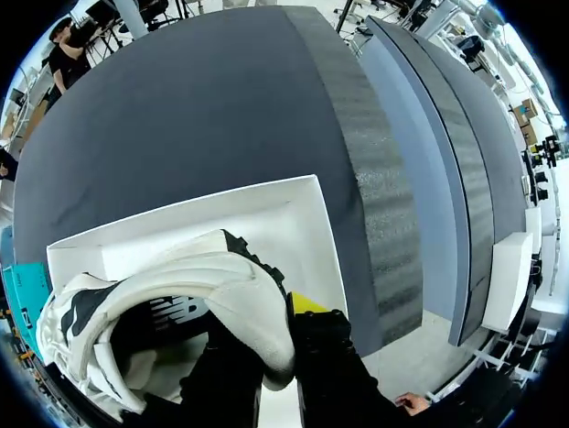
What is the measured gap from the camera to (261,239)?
0.897ft

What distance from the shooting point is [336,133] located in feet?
1.00

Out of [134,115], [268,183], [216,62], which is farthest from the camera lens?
[216,62]

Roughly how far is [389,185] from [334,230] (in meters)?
0.14

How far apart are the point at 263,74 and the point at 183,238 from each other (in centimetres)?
33.2

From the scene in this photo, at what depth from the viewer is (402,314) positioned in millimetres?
296

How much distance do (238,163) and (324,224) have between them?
192 millimetres

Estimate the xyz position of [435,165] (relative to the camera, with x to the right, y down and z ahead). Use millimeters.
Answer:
(463, -151, 444)

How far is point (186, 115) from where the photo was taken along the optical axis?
0.922 ft

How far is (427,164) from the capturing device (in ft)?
1.57

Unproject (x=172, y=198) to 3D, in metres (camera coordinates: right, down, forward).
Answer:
(-0.176, -0.025, 0.267)

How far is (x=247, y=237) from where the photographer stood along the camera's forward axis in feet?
0.89

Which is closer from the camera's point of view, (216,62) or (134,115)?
(134,115)

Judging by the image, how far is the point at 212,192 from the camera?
0.28 m

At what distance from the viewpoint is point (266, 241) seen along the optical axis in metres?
0.27

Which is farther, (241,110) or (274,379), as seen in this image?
(241,110)

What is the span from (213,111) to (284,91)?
134 mm
